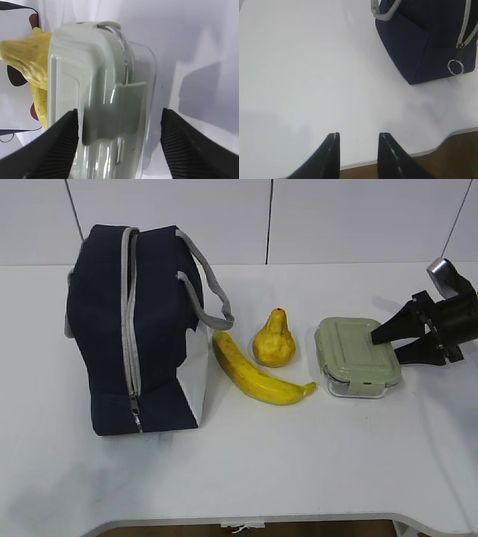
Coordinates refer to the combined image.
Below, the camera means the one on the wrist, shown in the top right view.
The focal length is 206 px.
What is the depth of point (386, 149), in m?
0.097
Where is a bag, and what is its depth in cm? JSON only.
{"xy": [431, 37], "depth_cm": 33.0}
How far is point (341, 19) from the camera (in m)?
0.586
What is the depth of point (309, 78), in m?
0.447
